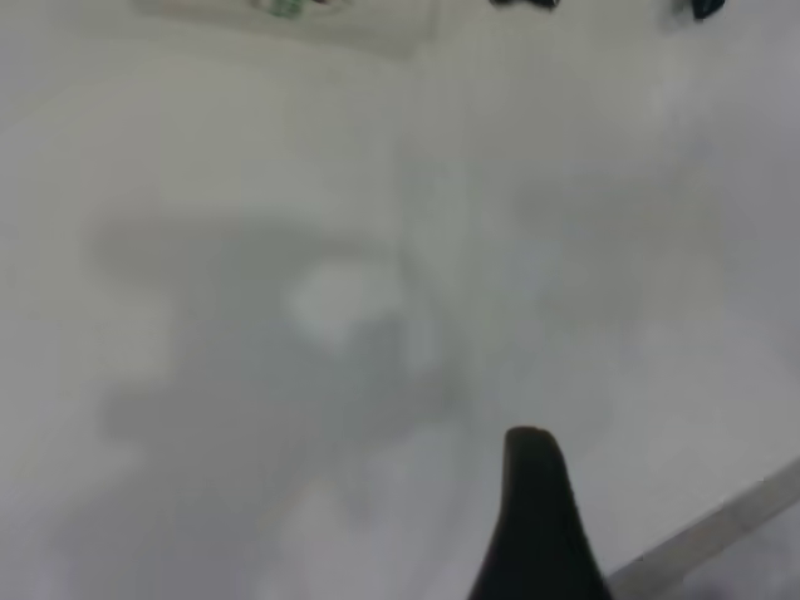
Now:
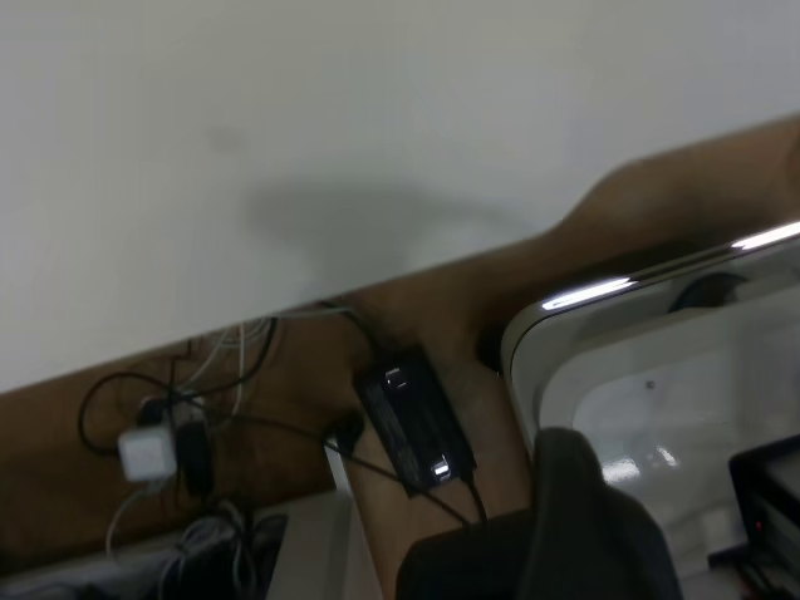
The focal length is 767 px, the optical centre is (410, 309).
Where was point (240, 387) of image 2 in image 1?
out of view
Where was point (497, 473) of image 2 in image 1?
out of view
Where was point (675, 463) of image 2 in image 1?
out of view
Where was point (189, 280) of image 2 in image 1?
out of view
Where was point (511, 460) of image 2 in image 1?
out of view
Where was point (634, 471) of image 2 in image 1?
out of view
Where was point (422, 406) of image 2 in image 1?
out of view
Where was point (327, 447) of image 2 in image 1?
out of view
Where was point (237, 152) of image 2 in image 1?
out of view
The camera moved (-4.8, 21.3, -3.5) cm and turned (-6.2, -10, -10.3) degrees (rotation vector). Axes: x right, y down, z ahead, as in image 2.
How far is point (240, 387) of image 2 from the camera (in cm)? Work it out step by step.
Same point in image 1: out of view, so can't triangulate
Depth ≈ 146.3 cm
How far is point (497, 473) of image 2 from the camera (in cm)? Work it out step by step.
Same point in image 1: out of view, so can't triangulate
Depth ≈ 149.4 cm
